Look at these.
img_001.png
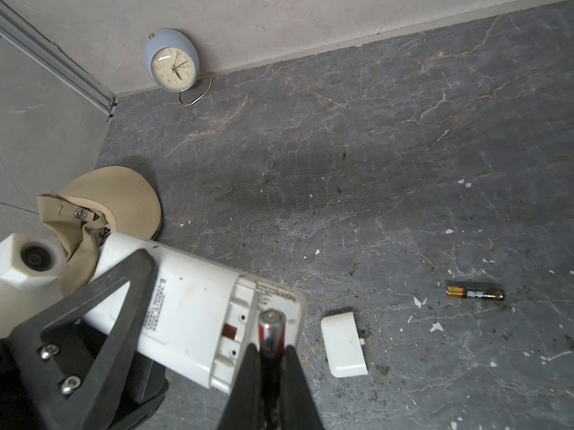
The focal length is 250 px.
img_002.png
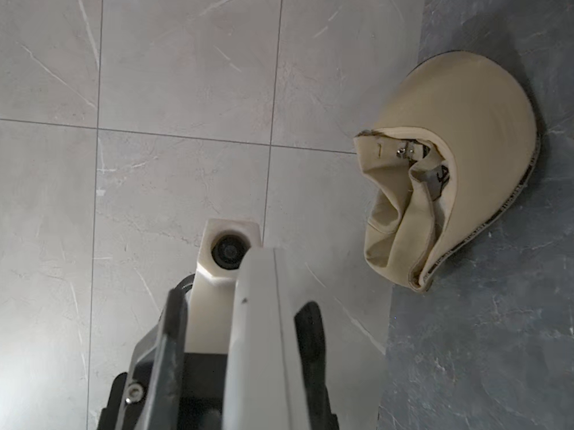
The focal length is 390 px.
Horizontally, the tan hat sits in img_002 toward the right.
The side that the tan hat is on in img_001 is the left.
